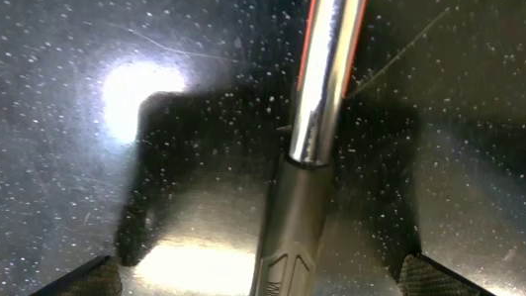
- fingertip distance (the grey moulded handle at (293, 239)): 15 millimetres
